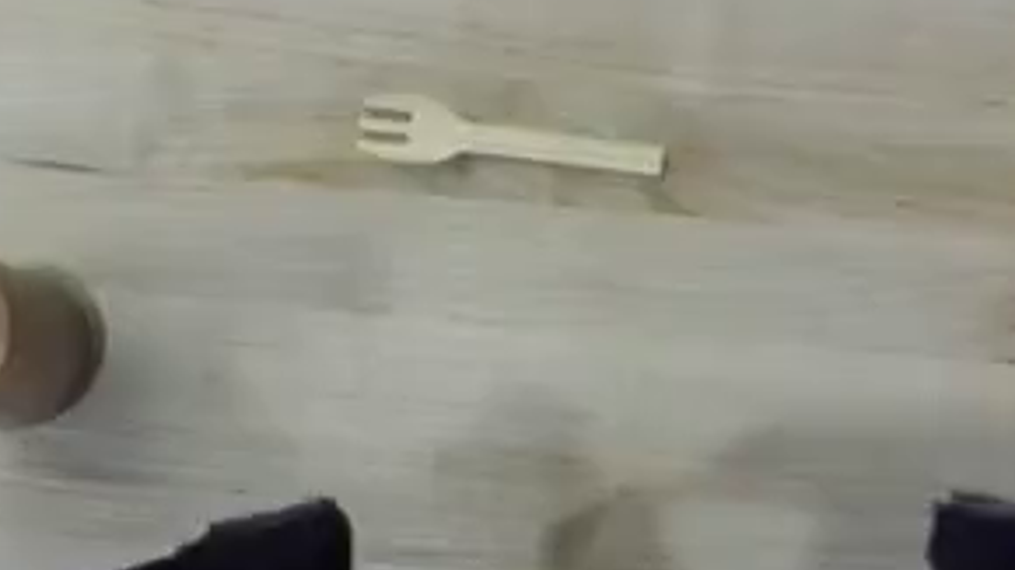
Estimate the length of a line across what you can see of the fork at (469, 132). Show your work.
True size ≈ 9.8 cm
Edge pixels: (358, 126), (623, 141)
Size in pixels = √((623 − 358)² + (141 − 126)²) = 265 px
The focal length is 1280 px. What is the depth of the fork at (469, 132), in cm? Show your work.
Distance = focal length × true size / size in pixels = 1280 × 9.8 / 265 = 47.3 cm
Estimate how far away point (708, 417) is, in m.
0.472
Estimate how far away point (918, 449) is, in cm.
47.2
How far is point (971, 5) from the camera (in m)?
0.482
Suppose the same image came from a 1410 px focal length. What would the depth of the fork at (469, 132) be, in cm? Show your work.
Distance = focal length × true size / size in pixels = 1410 × 9.8 / 265 = 52.1 cm
